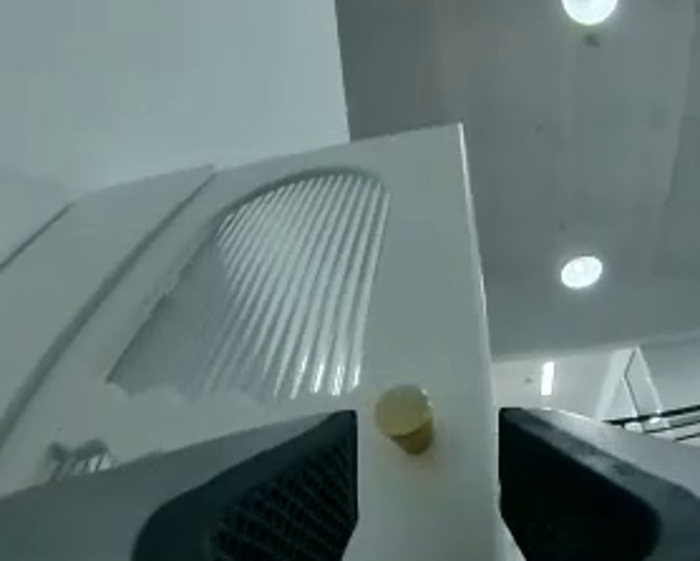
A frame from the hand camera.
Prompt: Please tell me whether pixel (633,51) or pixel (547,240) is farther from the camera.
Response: pixel (547,240)

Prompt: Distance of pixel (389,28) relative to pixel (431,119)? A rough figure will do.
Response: 1.4 m

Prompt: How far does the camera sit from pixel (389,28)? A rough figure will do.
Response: 4.2 m

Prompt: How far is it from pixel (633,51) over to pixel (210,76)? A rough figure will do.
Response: 5.2 m

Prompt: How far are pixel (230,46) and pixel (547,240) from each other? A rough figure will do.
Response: 5.9 m

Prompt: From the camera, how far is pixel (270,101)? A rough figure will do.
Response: 1.2 m

